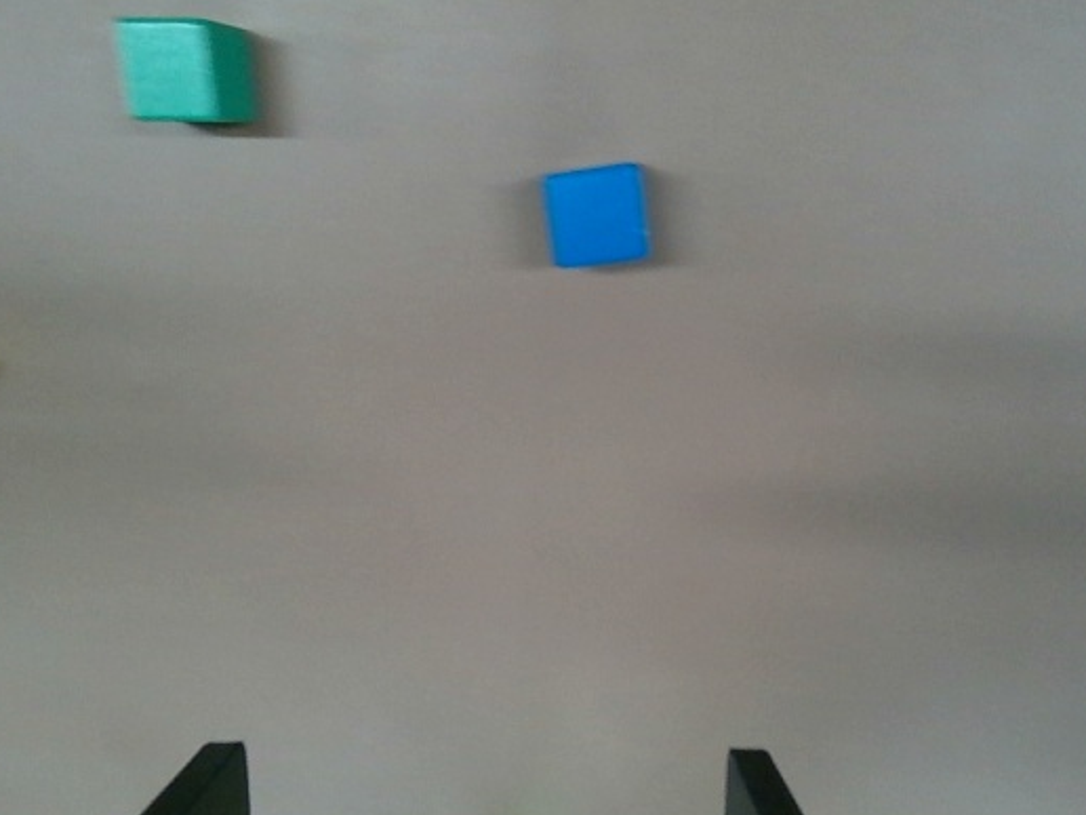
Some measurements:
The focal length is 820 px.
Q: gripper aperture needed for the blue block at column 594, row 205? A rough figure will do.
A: 5 cm or so.
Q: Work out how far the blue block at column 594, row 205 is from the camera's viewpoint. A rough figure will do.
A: Close to 44 cm.
